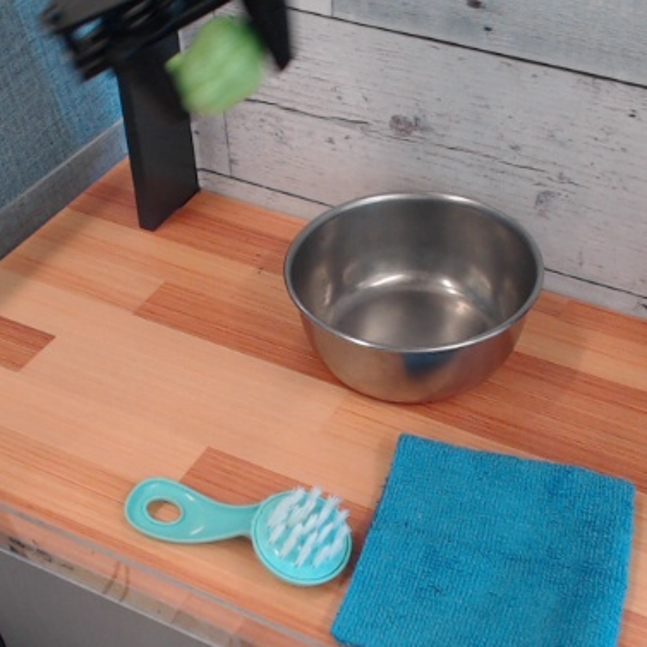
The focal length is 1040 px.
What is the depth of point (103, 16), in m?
0.364
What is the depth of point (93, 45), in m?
0.382
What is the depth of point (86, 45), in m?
0.382
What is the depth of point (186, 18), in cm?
38.7
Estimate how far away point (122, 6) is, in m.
0.363
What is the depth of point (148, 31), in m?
0.384
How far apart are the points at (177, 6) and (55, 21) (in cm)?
4.4
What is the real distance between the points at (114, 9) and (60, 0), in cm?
2.1
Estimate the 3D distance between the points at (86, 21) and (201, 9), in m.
0.045
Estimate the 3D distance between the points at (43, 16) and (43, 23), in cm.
0.3
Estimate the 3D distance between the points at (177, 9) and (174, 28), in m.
0.008
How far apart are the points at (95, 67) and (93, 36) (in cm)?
1.1
